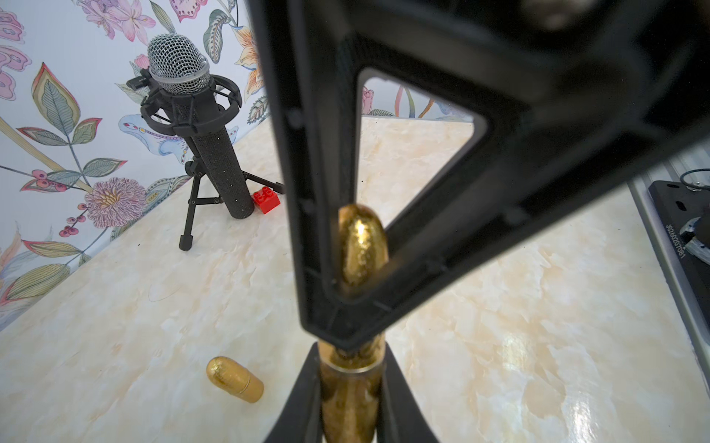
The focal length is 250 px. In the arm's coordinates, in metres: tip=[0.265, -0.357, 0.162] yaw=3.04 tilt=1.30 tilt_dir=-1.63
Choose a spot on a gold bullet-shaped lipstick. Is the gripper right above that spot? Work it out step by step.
Gold bullet-shaped lipstick: pixel (348, 423)
Where the gripper would land: (381, 432)
Gap right in the image ~ 0.000 m
Gap up in the image ~ -0.021 m, ignoring height (the point only appears above the landing spot because of the viewpoint)
Image right, in the arm's axes = (cos(yaw), sin(yaw)) = (cos(3.04), sin(3.04)) = (-0.995, 0.101)
Image up, in the arm's axes = (-sin(yaw), cos(yaw)) = (-0.101, -0.995)
Move = gap right * image right + gap up * image up = 0.000 * (-0.995, 0.101) + (-0.021) * (-0.101, -0.995) = (0.002, 0.021) m
Target = tip + move = (0.265, -0.357) + (0.002, 0.021) = (0.267, -0.336) m
Length of the move = sqrt(0.002**2 + 0.021**2) = 0.021 m
Lined up (within 0.02 m)? 0.021 >= 0.02, so no
